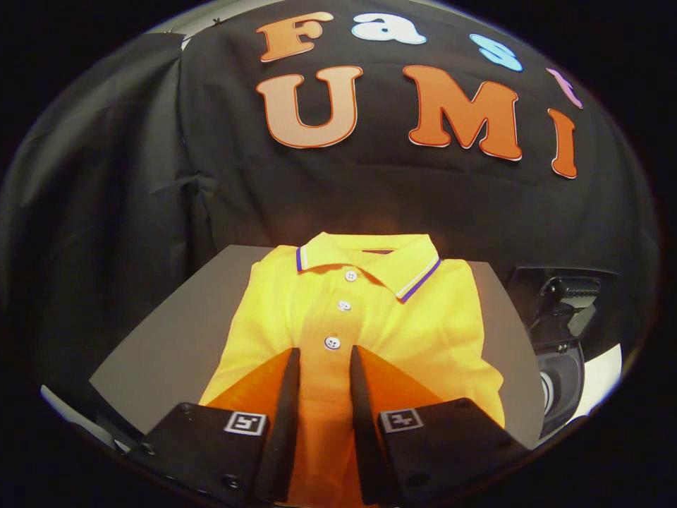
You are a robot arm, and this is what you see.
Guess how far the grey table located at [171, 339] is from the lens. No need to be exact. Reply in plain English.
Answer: The camera is 17 cm from the grey table located at [171, 339].
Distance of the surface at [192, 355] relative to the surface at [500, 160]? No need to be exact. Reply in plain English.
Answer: About 85 cm apart.
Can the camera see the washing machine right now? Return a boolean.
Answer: False
